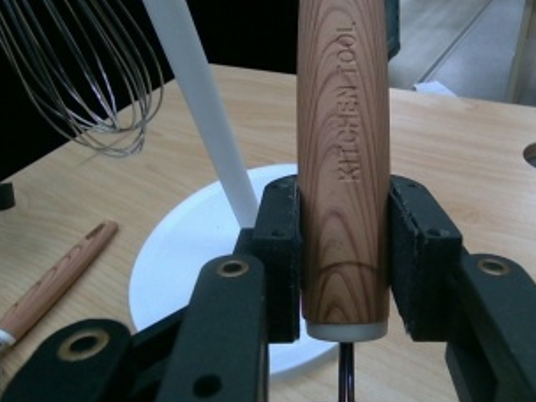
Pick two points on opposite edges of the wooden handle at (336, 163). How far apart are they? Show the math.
Actual size ≈ 2.2 cm
Edges: (298, 163), (388, 163)
Apparent size = 388 - 298 = 90 px
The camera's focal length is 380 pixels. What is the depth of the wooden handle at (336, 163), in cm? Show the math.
Depth = focal length · actual size / apparent size = 380 · 2.2 / 90 = 9.3 cm
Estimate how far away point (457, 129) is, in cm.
40.3
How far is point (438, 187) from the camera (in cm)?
34.0
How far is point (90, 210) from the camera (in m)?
0.39
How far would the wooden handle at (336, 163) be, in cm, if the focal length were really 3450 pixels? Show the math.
Depth = focal length · actual size / apparent size = 3450 · 2.2 / 90 = 84.3 cm
